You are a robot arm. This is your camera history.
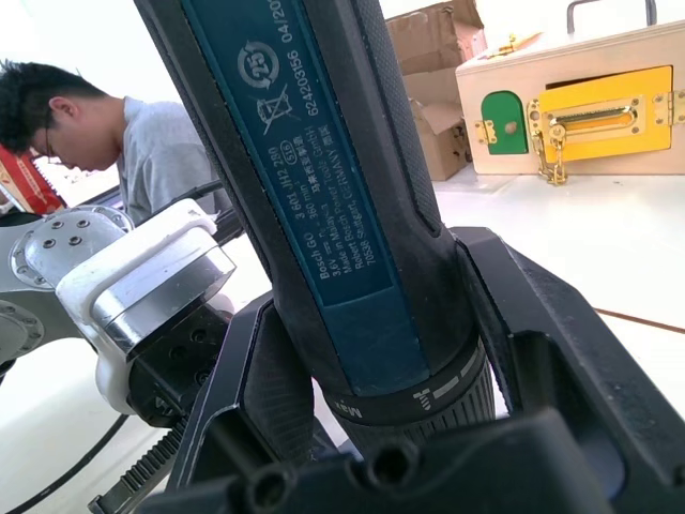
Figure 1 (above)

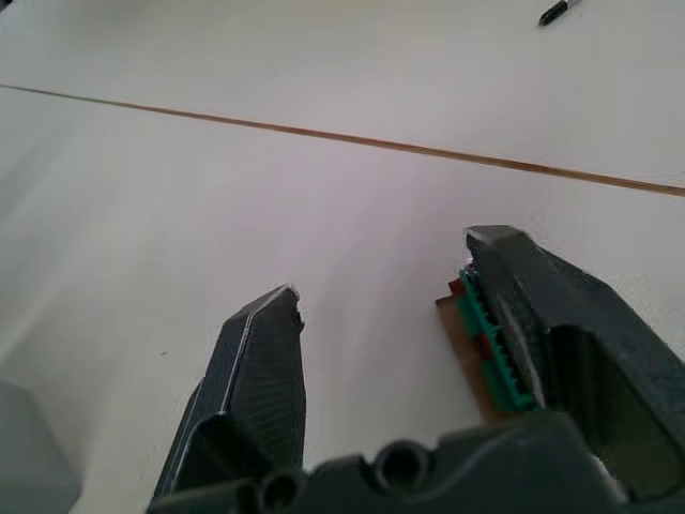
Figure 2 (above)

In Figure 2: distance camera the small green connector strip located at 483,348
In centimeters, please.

11.0 cm

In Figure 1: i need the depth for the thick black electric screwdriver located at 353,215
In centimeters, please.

6.2 cm

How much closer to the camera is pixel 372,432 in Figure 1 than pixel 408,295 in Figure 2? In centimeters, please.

5.3 cm

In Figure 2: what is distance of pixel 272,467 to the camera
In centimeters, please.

6.8 cm

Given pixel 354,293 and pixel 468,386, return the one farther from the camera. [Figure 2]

pixel 354,293

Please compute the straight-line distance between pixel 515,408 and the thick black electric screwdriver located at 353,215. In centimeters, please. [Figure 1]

3.7 cm

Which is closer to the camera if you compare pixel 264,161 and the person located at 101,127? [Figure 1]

pixel 264,161

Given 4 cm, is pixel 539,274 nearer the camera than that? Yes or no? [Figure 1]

no

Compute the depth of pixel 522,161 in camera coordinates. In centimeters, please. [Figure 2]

14.4 cm

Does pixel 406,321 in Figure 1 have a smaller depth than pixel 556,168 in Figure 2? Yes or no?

yes

